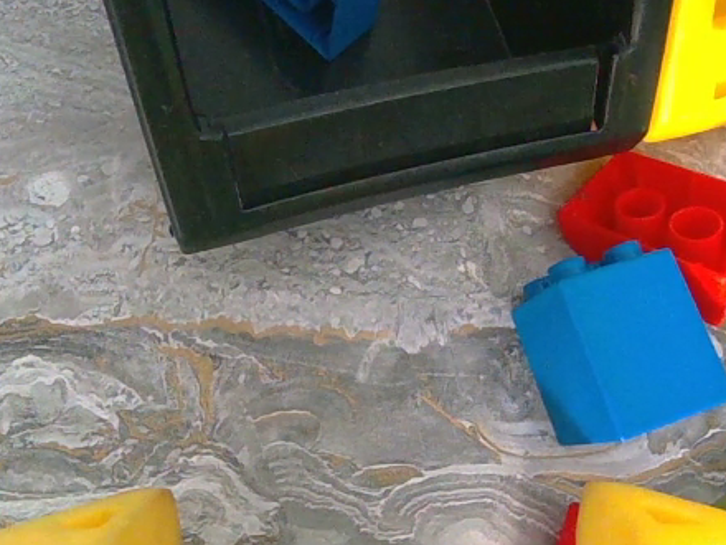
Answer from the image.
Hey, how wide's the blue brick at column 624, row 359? 42 millimeters
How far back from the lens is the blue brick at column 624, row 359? 147 millimeters
